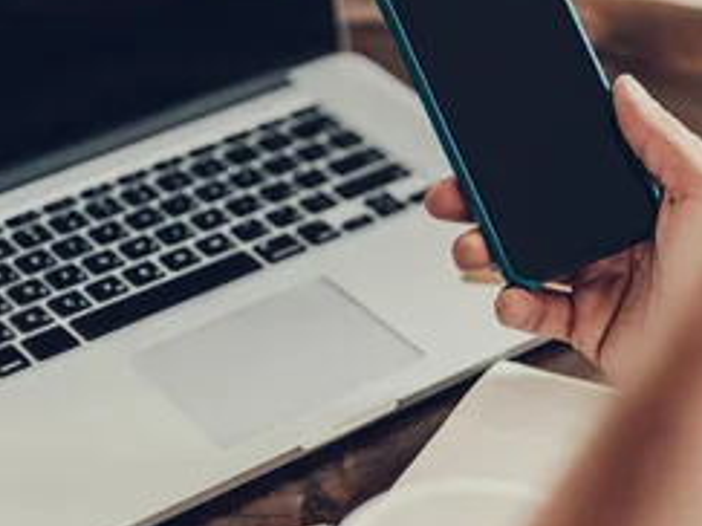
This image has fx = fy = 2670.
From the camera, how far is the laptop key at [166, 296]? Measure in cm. ~111.1 cm
